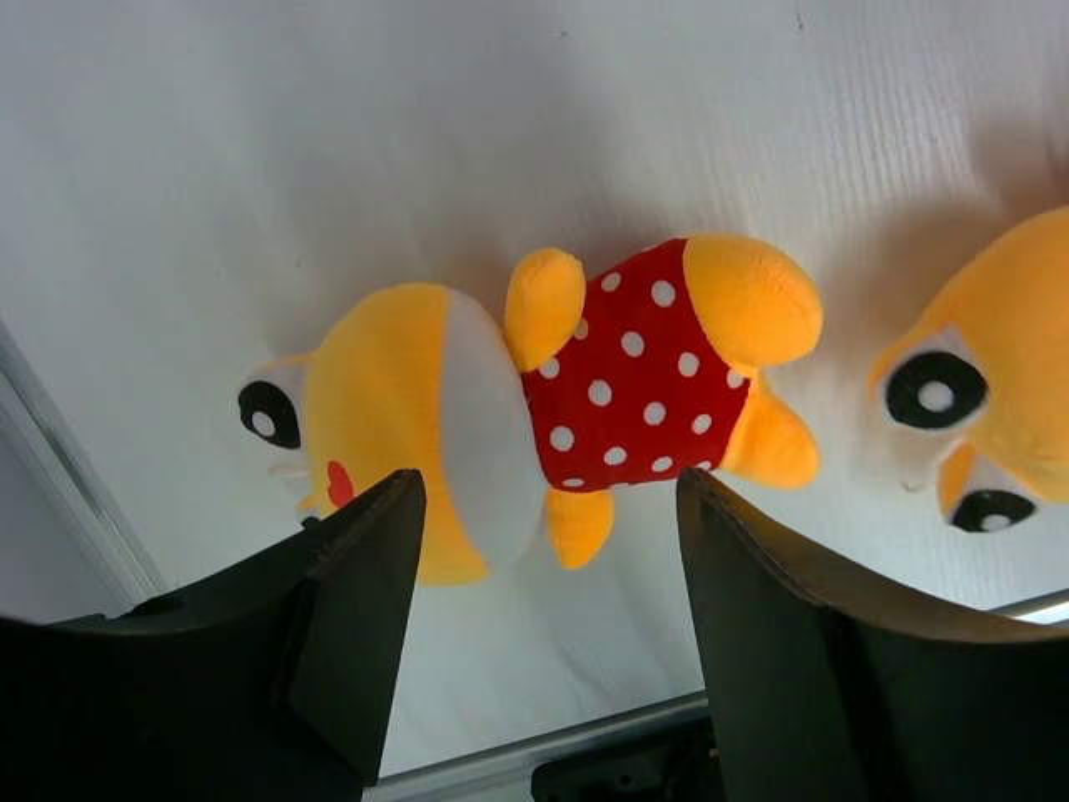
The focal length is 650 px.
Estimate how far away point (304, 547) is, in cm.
9.8
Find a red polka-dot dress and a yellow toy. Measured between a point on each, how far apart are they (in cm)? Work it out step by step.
Red polka-dot dress: pixel (637, 401), depth ≈ 21.2 cm
Yellow toy: pixel (971, 388), depth ≈ 19.4 cm
Offset in the image plane ≈ 9.8 cm
Depth offset = 21.2 - 19.4 = 1.8 cm
Straight-line distance = √(offset in the image plane² + depth offset²) = √(9.8² + 1.8²) = 10.0 cm
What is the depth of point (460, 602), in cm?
31.4
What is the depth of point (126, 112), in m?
0.251
